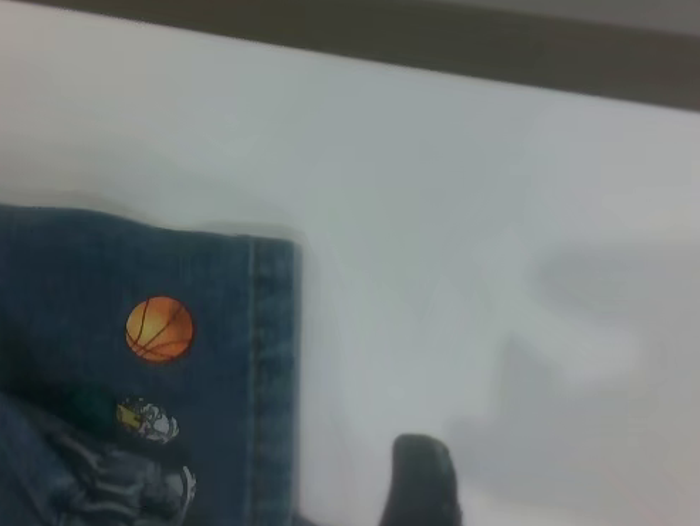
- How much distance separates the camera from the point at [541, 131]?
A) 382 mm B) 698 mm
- A
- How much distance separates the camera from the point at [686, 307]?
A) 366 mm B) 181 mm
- A
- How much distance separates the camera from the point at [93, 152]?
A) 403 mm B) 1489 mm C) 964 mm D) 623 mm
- A
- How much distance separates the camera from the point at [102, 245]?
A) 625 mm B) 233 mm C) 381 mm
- C
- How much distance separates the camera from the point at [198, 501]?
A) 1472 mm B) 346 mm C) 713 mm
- B
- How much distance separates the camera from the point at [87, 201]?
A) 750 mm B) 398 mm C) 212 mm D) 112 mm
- B
